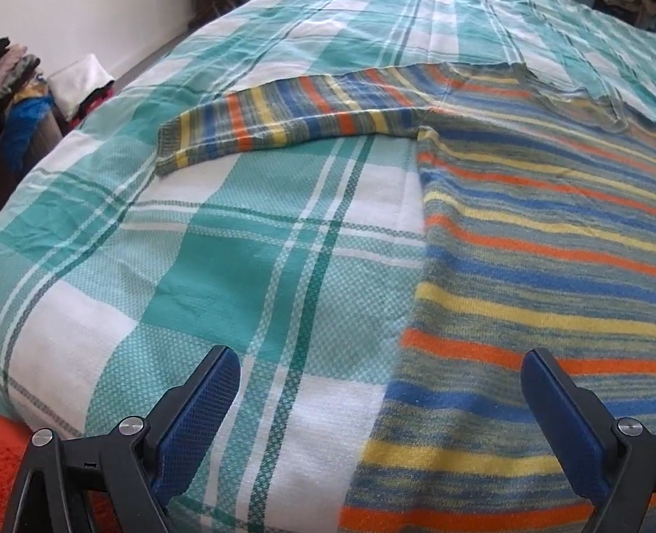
<question>Say the depth of point <334, 432>. (Unit: centimeters)</question>
<answer>13.4</answer>
<question>Tell me how far into the scene point <156, 83> sits, measured from the camera. (Unit: centimeters)</question>
<answer>36.1</answer>
<question>Would you say point <538, 235> or point <454, 32> is farther from the camera?</question>
<answer>point <454, 32></answer>
<question>Work out which of point <639, 52> and point <592, 288> is closer to the camera.</question>
<answer>point <592, 288></answer>
<question>How much distance lies between point <279, 283> and point <334, 432>, point to point in centimeters?</question>
<answer>8.4</answer>
<question>What's the depth of point <279, 283> in this frame in centimeters?</question>
<answer>18.8</answer>
<question>Point <639, 52> and point <156, 83>: distance in centimeters?</question>
<answer>122.9</answer>
